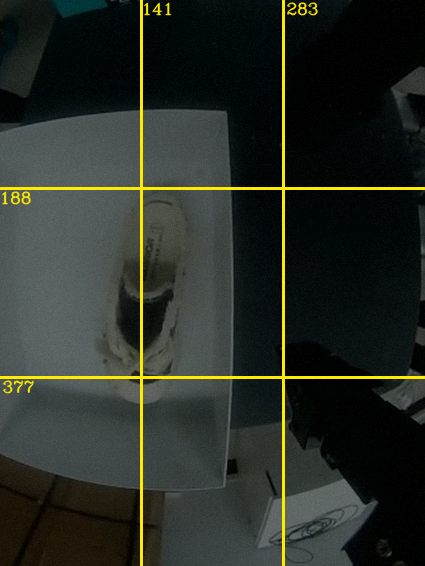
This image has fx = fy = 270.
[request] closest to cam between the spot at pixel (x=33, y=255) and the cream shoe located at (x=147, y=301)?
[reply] The cream shoe located at (x=147, y=301)
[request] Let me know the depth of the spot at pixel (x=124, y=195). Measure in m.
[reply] Approximately 0.32 meters
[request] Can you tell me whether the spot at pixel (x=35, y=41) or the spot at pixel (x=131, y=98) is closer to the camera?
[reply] The spot at pixel (x=131, y=98)
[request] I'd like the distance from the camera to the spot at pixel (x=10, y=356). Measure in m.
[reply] Approximately 0.30 meters
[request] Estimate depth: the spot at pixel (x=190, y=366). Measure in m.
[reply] Approximately 0.36 meters
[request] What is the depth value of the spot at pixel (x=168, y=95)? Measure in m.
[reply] Approximately 0.31 meters
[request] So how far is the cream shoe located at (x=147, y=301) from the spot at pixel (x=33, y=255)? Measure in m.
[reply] Approximately 0.21 meters
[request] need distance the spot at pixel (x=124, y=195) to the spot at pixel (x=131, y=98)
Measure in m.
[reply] Approximately 0.15 meters
